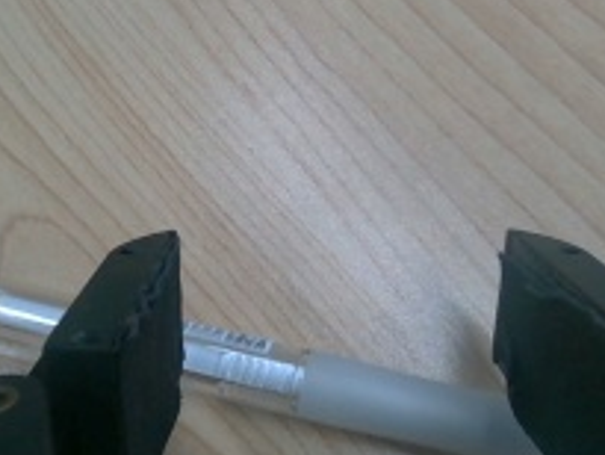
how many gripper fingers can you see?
There are two gripper fingers in view.
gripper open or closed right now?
It's open.
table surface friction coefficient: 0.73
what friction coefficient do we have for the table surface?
The table surface's friction coefficient is 0.73.
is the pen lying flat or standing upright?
The pen is lying flat.
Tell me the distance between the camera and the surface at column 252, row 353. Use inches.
4.3 in
